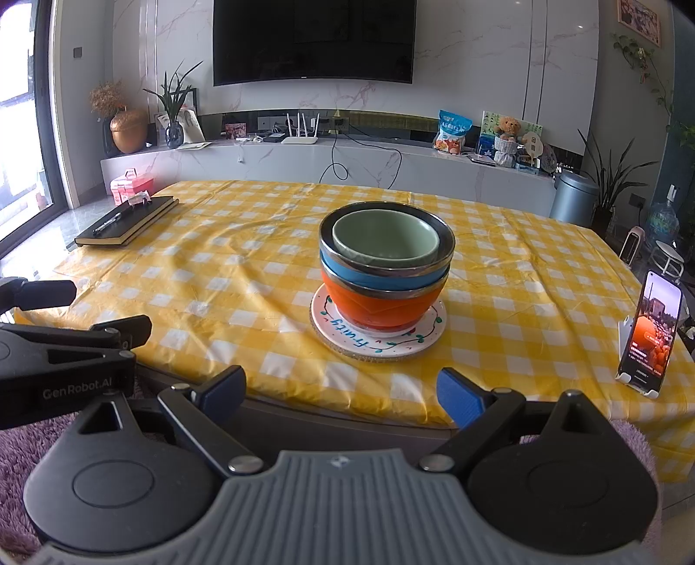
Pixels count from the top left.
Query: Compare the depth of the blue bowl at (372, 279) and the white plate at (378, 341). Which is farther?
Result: The farther one is the white plate.
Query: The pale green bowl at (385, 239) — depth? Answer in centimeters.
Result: About 32.6 cm from the camera.
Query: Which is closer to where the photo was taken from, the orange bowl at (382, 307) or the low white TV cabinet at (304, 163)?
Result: The orange bowl is nearer the lens.
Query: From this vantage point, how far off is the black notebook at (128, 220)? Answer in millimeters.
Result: The black notebook at (128, 220) sits about 533 mm away.
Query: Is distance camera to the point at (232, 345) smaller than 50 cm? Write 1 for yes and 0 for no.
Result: 1
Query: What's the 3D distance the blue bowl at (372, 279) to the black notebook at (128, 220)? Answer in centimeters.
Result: Looks like 54.0 cm.
